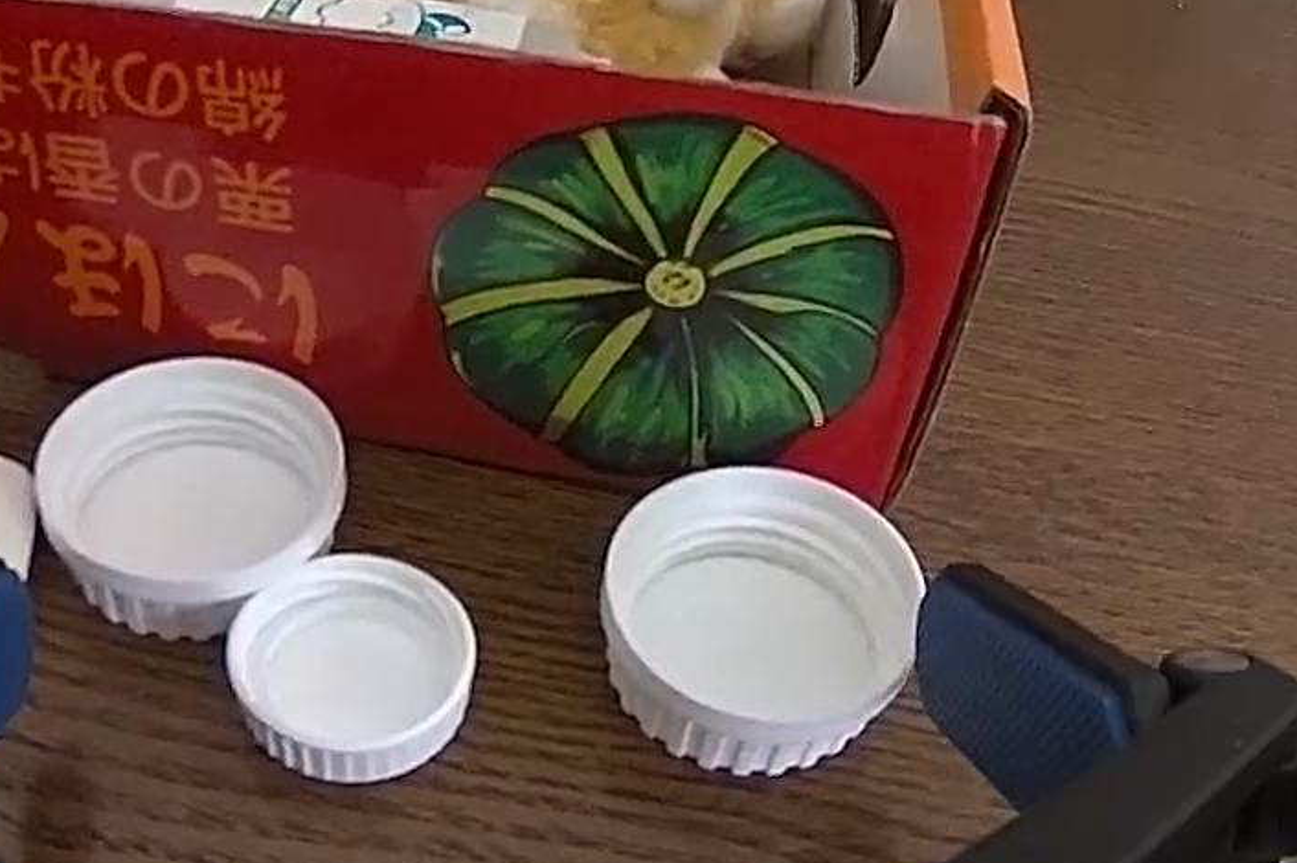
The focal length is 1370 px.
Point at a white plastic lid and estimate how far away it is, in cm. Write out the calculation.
Pixel: (359, 650)
Edge pixels: (228, 669), (474, 669)
Apparent size = 474 - 228 = 246 px
Actual size ≈ 2.9 cm
Depth = focal length * actual size / apparent size = 1370 * 2.9 / 246 = 16.2 cm
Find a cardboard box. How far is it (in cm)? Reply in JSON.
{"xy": [511, 259], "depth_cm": 17.1}
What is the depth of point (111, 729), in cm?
15.8
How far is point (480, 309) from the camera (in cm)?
17.8
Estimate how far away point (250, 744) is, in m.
0.159
